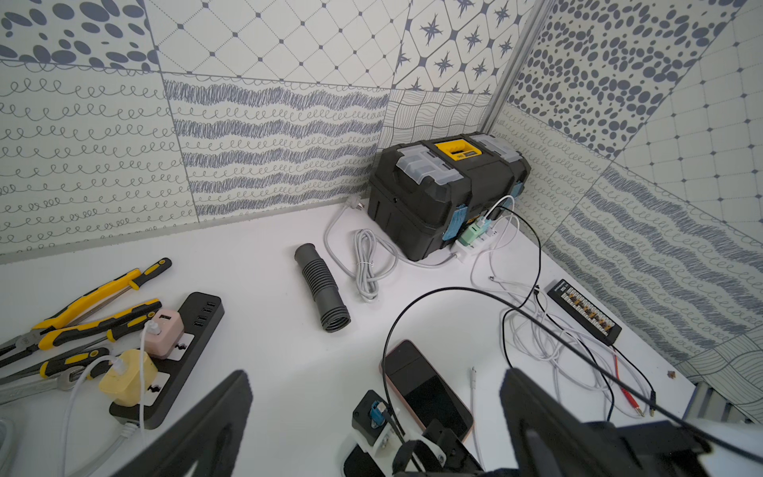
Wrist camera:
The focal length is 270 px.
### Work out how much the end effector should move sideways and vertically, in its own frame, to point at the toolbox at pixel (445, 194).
Move 13.1 centimeters right and 8.0 centimeters down.

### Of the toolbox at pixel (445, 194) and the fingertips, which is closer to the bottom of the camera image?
The fingertips are nearer the bottom of the camera image than the toolbox at pixel (445, 194).

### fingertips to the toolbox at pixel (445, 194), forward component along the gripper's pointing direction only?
Roughly 42.1 centimeters.

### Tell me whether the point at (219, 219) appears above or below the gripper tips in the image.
In the image, the point at (219, 219) is above the gripper tips.

